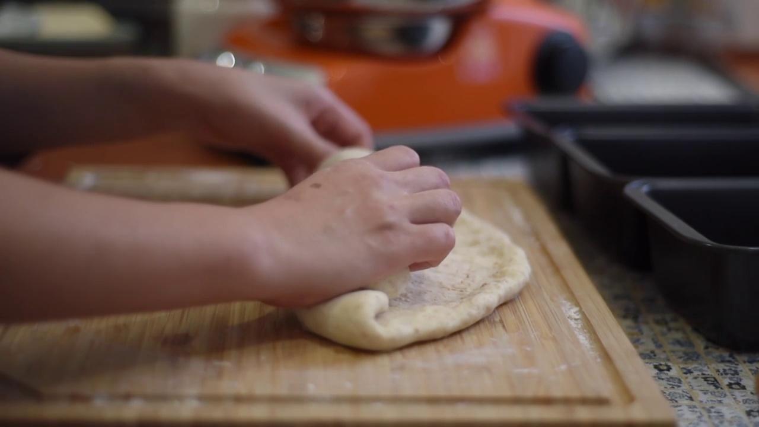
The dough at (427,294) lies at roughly 61 centimeters from the camera.
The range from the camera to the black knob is 95 centimeters.
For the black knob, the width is 5 centimeters.
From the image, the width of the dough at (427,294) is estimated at 11 centimeters.
